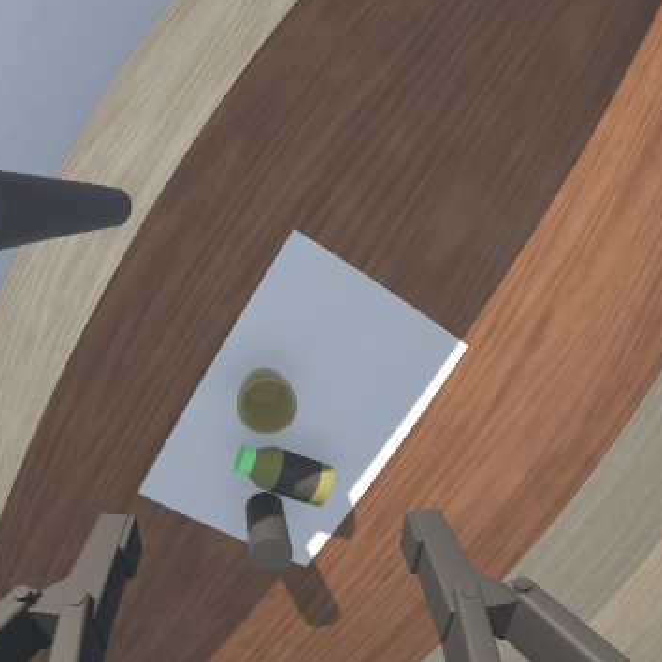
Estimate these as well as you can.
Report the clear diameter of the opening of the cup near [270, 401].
5.1 centimetres
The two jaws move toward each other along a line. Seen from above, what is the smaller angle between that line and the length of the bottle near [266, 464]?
24°
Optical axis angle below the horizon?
72°
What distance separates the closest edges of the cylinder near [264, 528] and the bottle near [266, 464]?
1.7 centimetres
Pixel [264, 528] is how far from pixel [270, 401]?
12.9 centimetres
